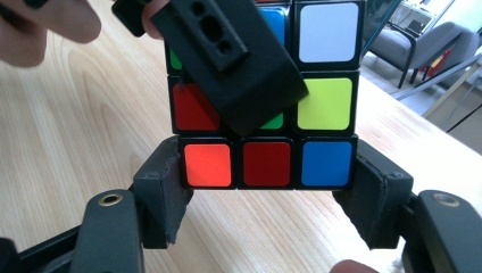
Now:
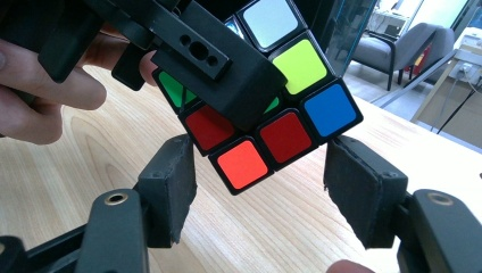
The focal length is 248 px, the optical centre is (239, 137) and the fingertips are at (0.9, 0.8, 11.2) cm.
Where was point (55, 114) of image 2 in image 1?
[37, 35]
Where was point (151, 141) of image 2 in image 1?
[154, 90]
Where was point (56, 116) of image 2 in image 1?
[39, 39]
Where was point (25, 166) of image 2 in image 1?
[14, 96]
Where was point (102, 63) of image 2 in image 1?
out of view
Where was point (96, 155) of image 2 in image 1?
[92, 94]
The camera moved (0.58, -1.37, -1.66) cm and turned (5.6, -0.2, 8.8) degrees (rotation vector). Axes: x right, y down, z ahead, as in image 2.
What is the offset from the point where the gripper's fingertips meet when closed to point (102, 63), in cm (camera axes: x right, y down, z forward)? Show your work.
In image 1: out of view, so can't triangulate
Depth ≈ 14.2 cm
Right of the camera = (x − centre x) × depth / focal length = (102 − 239) × 14.2 / 248 = -7.8 cm
Down from the camera = (y − centre y) × depth / focal length = (63 − 137) × 14.2 / 248 = -4.2 cm
Offset = (right, down, depth) − fingertips = (-7.8, -4.2, 14.2) − (0.9, 0.8, 11.2) = (-8.7, -5.0, 3.0) cm
Between the fingers? no
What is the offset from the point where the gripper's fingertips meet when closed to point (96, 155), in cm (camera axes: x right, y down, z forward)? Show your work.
In image 1: (92, 94)
Lens distortion: small
With the camera's turn undone = (92, 94) rotated by (-5.6, 0.2, -8.8) degrees = (91, 141)
Shift in y = 141 − 155 = -14 px
Pixels from centre = 141 − 137 = 4 px
Depth = (focal length × move down − pixels from centre × move ahead) / shift = (248 × (-1.37) − 4 × (-1.66)) / (-14) = (-339.76 − (-6.64)) / (-14) = -333.12 / (-14) = 23.8 cm
Right of the camera ≈ -13.9 cm
Down from the camera ≈ 1.7 cm
Offset = (right, down, depth) − fingertips = (-13.9, 1.7, 23.8) − (0.9, 0.8, 11.2) = (-14.8, 0.9, 12.6) cm
Between the fingers? no
